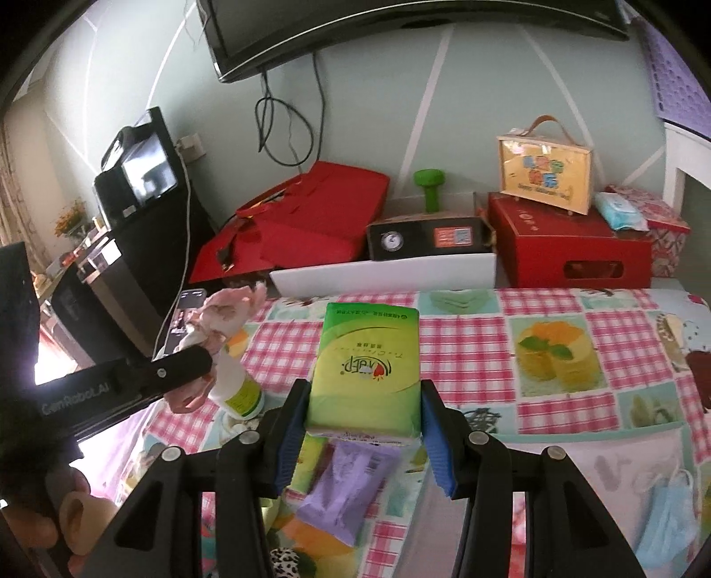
Flicking between left and right images of a stereo camera here, which would appear to jump less: the green tissue pack or the purple packet seen at 350,484? Format: JSON
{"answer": "the purple packet"}

If a flash went off at the camera, which object would its light reach last, the purple packet seen at 350,484 or the green tissue pack? Format: JSON
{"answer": "the purple packet"}

Scanning the photo bottom row first and moving up, which gets encountered later, the purple packet seen at 350,484 or the green tissue pack? Format: JSON
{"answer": "the green tissue pack"}

